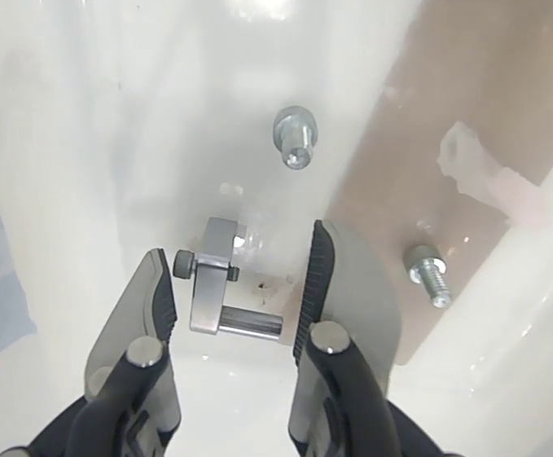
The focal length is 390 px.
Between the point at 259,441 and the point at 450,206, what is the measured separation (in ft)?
0.596

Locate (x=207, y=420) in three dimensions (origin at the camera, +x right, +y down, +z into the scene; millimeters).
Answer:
(-37, 112, 220)

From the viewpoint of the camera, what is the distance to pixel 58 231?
0.136 meters

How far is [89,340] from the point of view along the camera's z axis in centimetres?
17.4

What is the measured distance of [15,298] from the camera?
0.156 meters

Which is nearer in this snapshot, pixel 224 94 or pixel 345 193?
pixel 224 94

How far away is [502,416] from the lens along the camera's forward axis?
219 mm

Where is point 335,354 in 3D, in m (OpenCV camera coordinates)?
(0.014, 0.026, 0.083)

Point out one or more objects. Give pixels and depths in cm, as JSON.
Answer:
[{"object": "brown sheet", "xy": [427, 110], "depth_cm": 11.8}, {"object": "metal bracket", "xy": [204, 306], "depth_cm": 13.0}]

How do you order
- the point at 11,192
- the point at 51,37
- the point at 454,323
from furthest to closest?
1. the point at 454,323
2. the point at 11,192
3. the point at 51,37

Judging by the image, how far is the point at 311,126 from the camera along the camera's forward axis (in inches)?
4.51

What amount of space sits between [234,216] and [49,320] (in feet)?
0.343

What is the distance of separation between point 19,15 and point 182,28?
4.4 cm

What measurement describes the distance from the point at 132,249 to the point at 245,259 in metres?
0.043

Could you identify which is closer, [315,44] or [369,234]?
[315,44]

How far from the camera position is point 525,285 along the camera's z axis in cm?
16.0

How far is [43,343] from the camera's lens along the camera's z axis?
17.5 cm

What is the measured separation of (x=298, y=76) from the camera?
111mm
